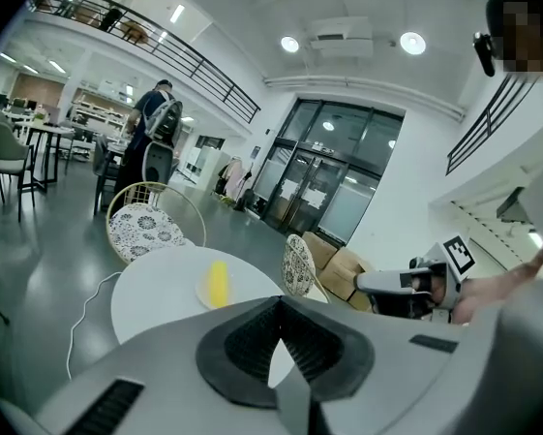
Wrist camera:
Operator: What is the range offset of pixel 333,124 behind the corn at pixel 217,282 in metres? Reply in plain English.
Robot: That's about 3.56 metres.
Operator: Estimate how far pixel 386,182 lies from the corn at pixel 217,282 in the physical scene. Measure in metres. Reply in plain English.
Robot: Roughly 3.72 metres in a straight line.
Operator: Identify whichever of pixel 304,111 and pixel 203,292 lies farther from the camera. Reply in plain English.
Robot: It would be pixel 304,111.
